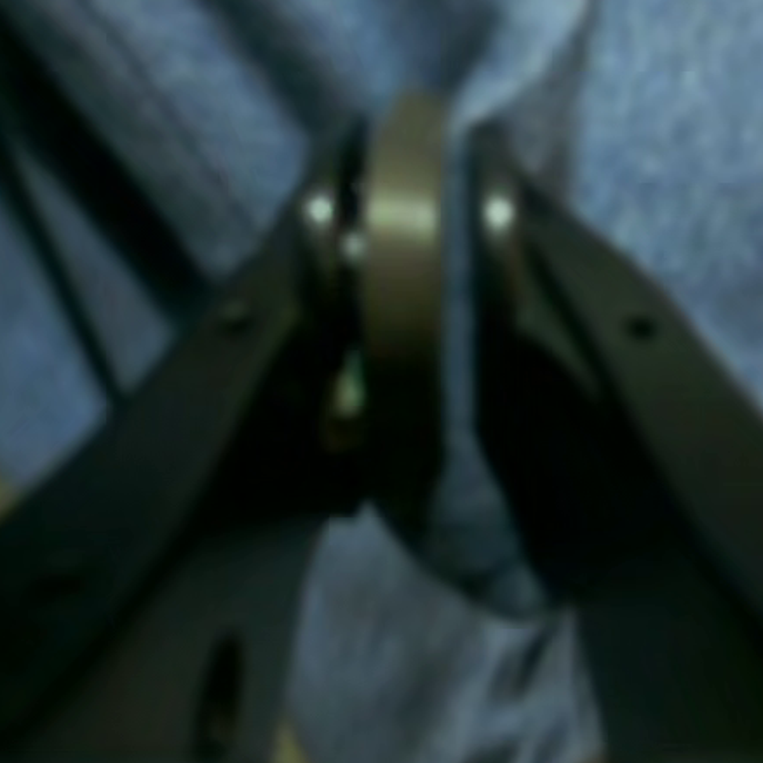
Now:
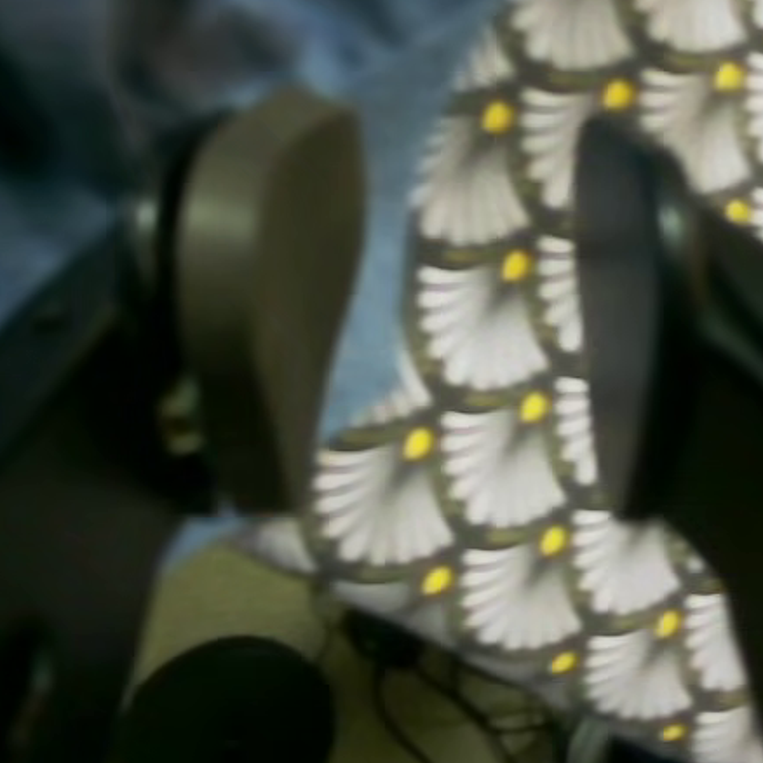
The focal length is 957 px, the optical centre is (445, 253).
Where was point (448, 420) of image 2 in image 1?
hidden
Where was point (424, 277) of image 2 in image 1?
hidden
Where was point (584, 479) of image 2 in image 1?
out of view
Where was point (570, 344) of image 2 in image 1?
out of view
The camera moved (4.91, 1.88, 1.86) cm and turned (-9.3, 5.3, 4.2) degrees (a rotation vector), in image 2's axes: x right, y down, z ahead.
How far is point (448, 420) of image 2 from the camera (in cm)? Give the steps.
In image 1: hidden, so can't triangulate
Depth ≈ 18.8 cm
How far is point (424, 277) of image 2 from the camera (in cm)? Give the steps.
In image 1: hidden, so can't triangulate
Depth ≈ 18.2 cm
